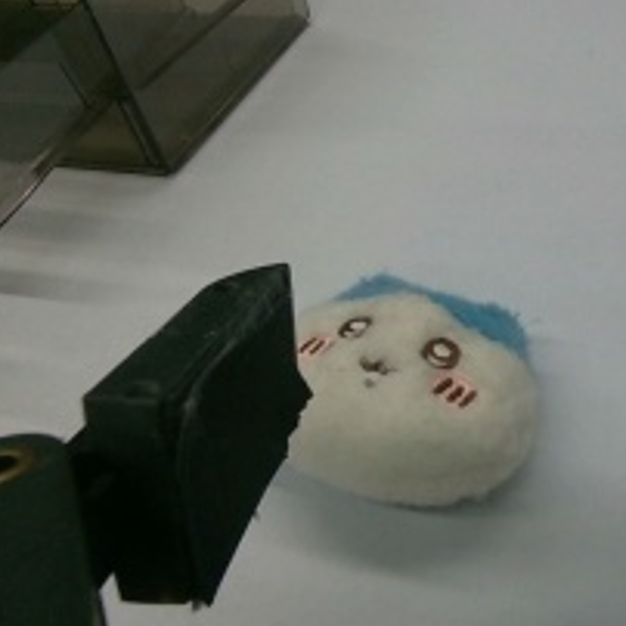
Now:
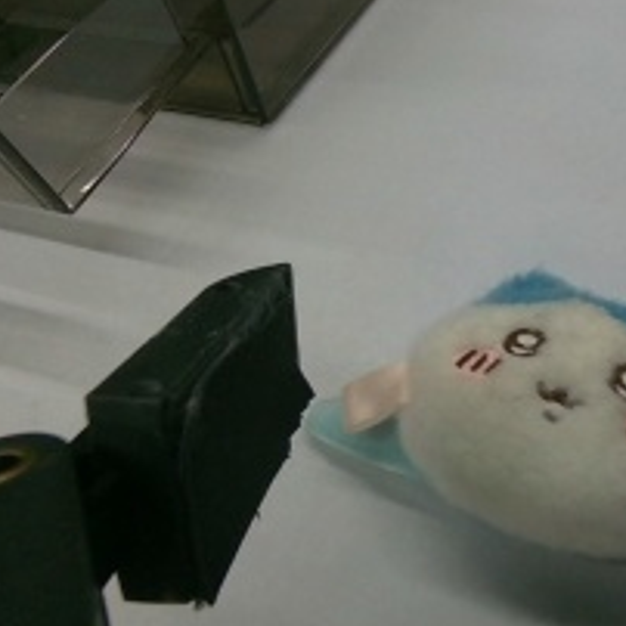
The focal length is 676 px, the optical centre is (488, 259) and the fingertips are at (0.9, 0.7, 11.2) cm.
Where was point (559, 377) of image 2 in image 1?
[378, 351]
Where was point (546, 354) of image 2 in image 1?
[370, 335]
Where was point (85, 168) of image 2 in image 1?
out of view
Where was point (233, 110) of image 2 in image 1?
[137, 163]
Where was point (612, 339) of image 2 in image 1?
[427, 318]
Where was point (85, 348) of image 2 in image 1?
out of view
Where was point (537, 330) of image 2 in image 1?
[366, 316]
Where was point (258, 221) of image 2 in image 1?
[159, 258]
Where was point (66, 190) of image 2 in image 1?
out of view
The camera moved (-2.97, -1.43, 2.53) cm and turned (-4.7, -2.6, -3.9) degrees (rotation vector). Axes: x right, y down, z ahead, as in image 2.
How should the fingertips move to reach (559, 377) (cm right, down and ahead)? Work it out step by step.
Match in image 1: (378, 351)
Lens distortion: small
Without the rotation = (378, 351) rotated by (4.7, 2.6, 3.9) degrees = (406, 288)
Disparity in x = 406 − 559 = -153 px
Pixels from centre = 406 − 488 = -82 px
Depth = (focal length × move right − pixels from centre × move ahead) ÷ disparity = (676 × (-2.97) − (-82) × 2.53) ÷ (-153) = (-2007.72 − (-207.46)) ÷ (-153) = -1800.26 ÷ (-153) = 11.8 cm
Right of the camera = (x − centre x) × depth ÷ focal length = (559 − 488) × 11.8 ÷ 676 = 1.2 cm
Down from the camera = (y − centre y) × depth ÷ focal length = (377 − 259) × 11.8 ÷ 676 = 2.1 cm
Offset = (right, down, depth) − fingertips = (1.2, 2.1, 11.8) − (0.9, 0.7, 11.2) = (0.3, 1.4, 0.6) cm
Between the fingers? maybe
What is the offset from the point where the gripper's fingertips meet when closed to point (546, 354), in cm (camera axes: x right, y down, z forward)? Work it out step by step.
Match in image 1: (370, 335)
Lens distortion: small
Without the rotation = (370, 335) rotated by (4.7, 2.6, 3.9) degrees = (399, 272)
Disparity in x = 399 − 546 = -147 px
Pixels from centre = 399 − 488 = -89 px
Depth = (focal length × move right − pixels from centre × move ahead) ÷ disparity = (676 × (-2.97) − (-89) × 2.53) ÷ (-147) = (-2007.72 − (-225.17)) ÷ (-147) = -1782.55 ÷ (-147) = 12.1 cm
Right of the camera = (x − centre x) × depth ÷ focal length = (546 − 488) × 12.1 ÷ 676 = 1.0 cm
Down from the camera = (y − centre y) × depth ÷ focal length = (354 − 259) × 12.1 ÷ 676 = 1.7 cm
Offset = (right, down, depth) − fingertips = (1.0, 1.7, 12.1) − (0.9, 0.7, 11.2) = (0.1, 1.0, 0.9) cm
Between the fingers? maybe
